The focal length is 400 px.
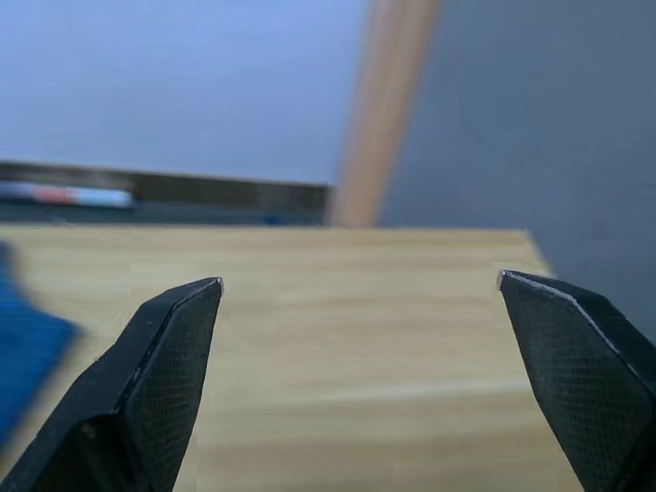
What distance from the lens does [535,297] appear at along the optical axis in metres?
0.089

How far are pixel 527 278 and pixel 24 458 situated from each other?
0.101 metres

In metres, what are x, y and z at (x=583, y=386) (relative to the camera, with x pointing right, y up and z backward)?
(0.046, -0.026, -0.071)

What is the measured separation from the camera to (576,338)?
7.4 centimetres

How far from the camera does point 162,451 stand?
0.070m

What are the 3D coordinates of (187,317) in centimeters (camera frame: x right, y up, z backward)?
(-2.8, -1.5, -8.1)

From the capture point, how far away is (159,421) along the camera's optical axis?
0.222ft

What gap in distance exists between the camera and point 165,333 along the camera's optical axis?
7.0 cm

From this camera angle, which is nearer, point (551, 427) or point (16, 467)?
point (16, 467)

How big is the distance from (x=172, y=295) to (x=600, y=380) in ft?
0.269

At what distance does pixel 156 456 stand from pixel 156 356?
0.058 feet

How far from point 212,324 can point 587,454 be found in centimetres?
8.3

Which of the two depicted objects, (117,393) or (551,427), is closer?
(117,393)

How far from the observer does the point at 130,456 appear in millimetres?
61

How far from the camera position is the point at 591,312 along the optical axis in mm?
72

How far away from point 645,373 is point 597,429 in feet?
0.049

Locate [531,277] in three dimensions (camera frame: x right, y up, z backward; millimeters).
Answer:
(49, -8, -96)

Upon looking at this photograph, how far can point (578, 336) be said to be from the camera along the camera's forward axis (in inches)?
2.87

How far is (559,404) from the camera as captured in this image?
3.09 inches

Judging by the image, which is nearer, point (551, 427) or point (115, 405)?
point (115, 405)
